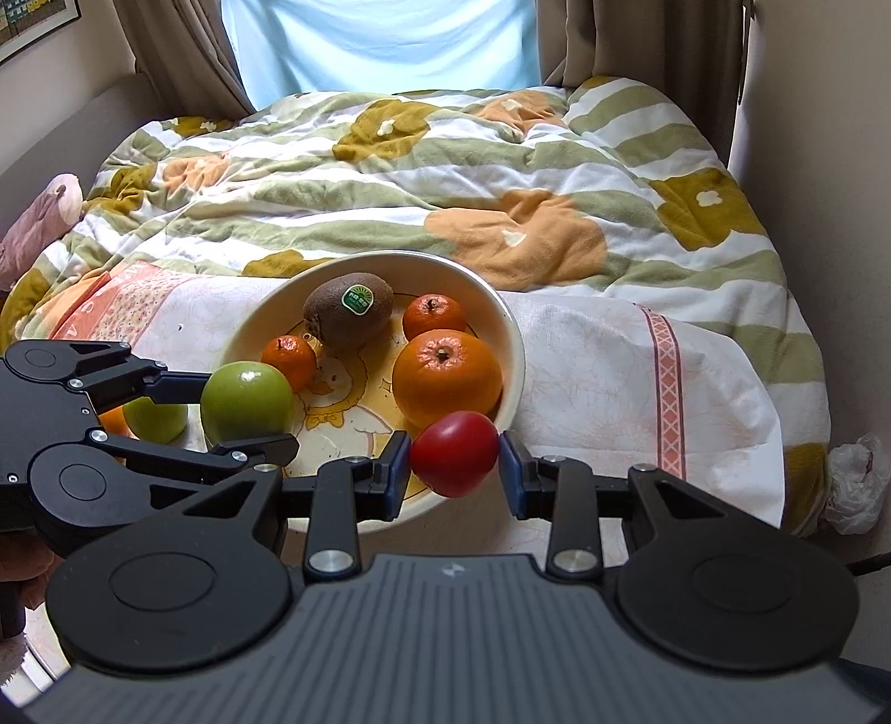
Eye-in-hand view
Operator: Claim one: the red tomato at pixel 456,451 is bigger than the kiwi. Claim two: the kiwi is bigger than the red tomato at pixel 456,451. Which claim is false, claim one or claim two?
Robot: Claim one
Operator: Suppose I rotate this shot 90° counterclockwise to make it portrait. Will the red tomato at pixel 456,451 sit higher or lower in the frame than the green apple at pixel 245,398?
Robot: Higher
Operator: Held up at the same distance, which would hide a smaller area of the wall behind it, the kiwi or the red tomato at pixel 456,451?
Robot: The red tomato
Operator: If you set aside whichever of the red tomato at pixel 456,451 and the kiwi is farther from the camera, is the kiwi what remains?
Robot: No
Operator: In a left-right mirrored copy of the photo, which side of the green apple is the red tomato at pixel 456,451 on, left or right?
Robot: Left
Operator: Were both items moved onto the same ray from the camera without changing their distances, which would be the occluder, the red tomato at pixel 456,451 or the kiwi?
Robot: The red tomato
